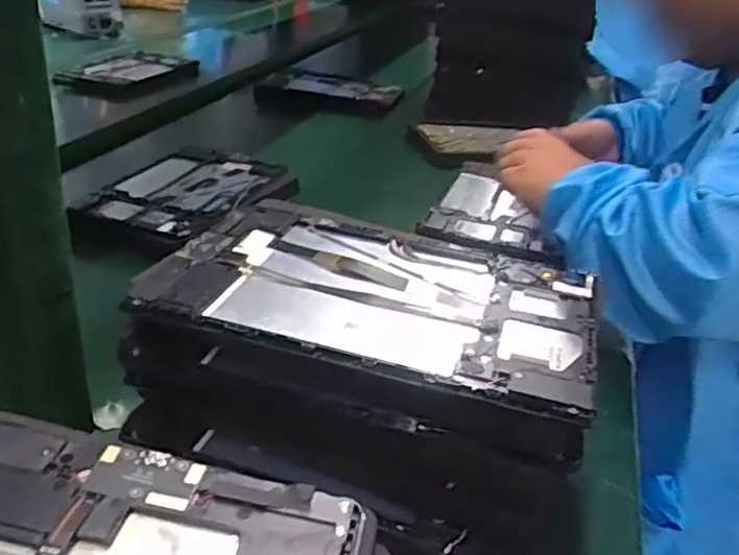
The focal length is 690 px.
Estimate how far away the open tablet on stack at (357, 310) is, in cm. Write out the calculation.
Endpoints: (137, 277), (595, 390)
Physical size ≈ 27.0 cm
Size in the image = √((595 - 137)² + (390 - 277)²) = 472 px
Depth = focal length × physical size / size in the image = 690 × 27.0 / 472 = 39.5 cm
